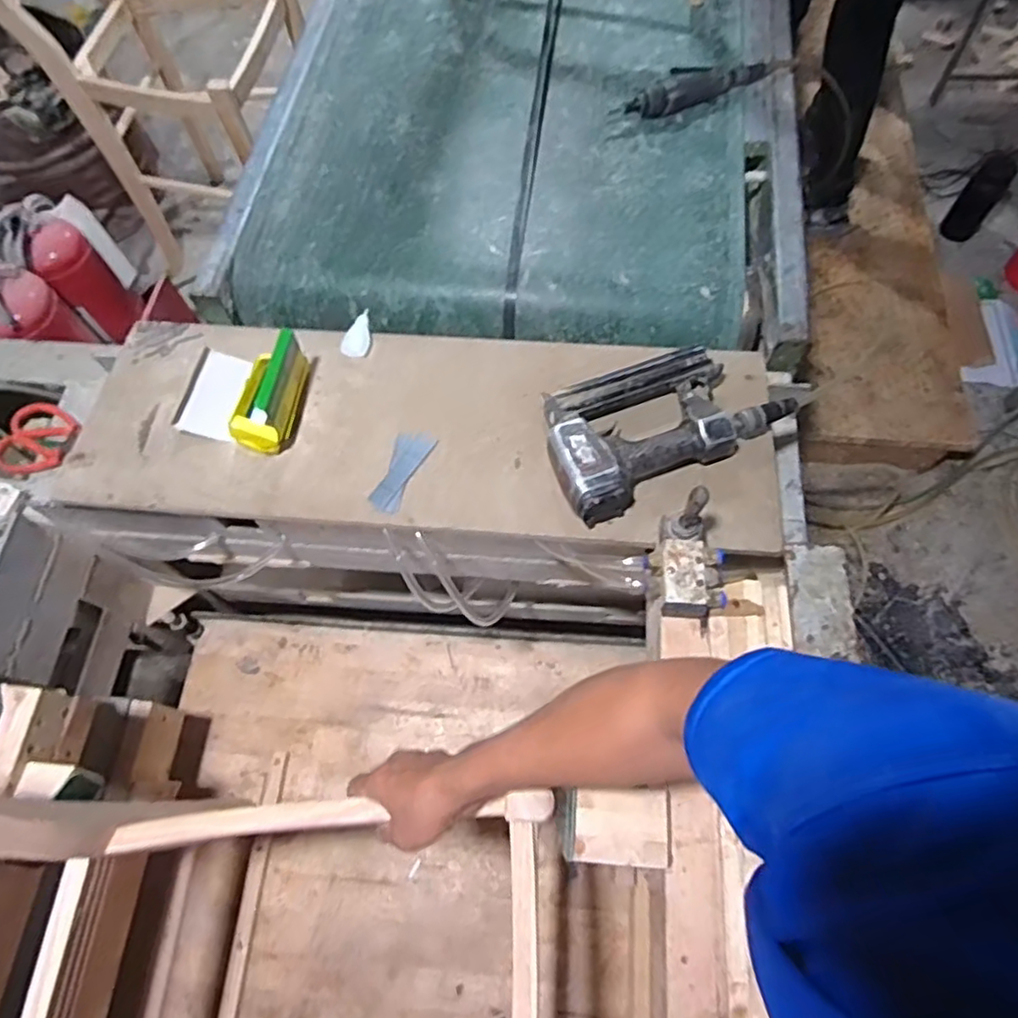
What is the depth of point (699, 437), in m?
0.722
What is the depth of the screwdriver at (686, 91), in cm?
117.2
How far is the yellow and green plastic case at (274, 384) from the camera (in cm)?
78.4
